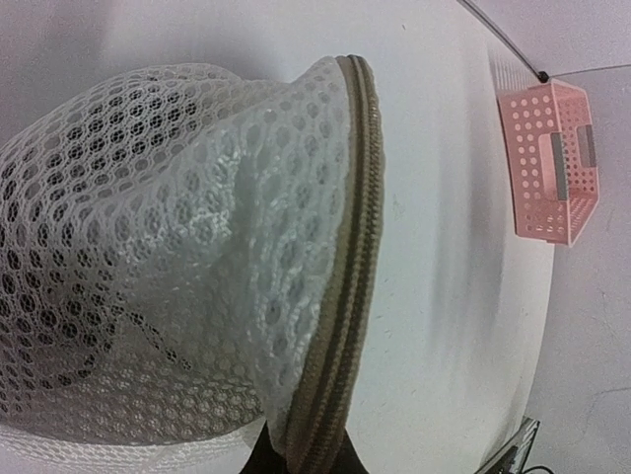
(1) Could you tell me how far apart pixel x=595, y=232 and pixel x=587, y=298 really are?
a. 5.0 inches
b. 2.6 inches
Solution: a.
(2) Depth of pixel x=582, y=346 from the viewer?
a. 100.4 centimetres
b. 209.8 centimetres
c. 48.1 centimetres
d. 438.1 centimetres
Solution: c.
